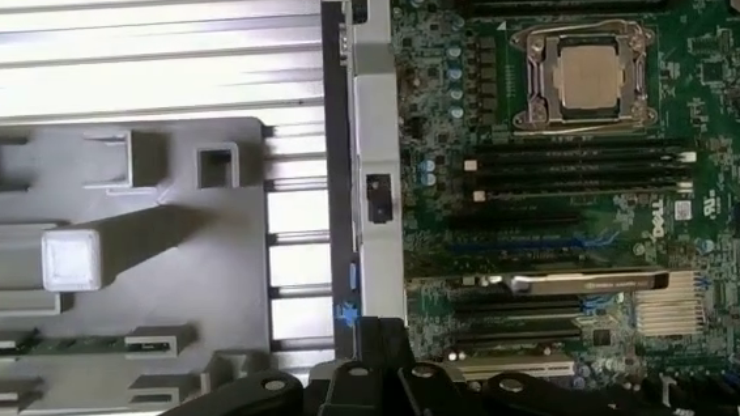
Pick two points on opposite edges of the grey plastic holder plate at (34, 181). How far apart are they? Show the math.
Actual span ≈ 20.3 cm
Edge pixels: (101, 126), (112, 407)
Apparent span = sqrt((112 - 101)^2 + (407 - 126)^2) = 281 px
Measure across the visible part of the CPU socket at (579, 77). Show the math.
Actual span ≈ 8.2 cm
Edge pixels: (527, 80), (645, 74)
Apparent span = sqrt((645 - 527)^2 + (80 - 74)^2) = 118 px
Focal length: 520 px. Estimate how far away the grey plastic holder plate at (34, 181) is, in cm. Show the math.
Distance from the camera = focal length * actual span / apparent span = 520 * 20.3 / 281 = 37.6 cm
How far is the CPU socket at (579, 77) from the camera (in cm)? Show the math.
Distance from the camera = focal length * actual span / apparent span = 520 * 8.2 / 118 = 36.1 cm
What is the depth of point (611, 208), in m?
0.359
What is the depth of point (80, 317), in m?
0.369
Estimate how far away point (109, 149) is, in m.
0.368
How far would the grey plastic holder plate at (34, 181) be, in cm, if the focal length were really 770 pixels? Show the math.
Distance from the camera = focal length * actual span / apparent span = 770 * 20.3 / 281 = 55.6 cm
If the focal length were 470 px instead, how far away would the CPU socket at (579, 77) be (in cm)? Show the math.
Distance from the camera = focal length * actual span / apparent span = 470 * 8.2 / 118 = 32.7 cm
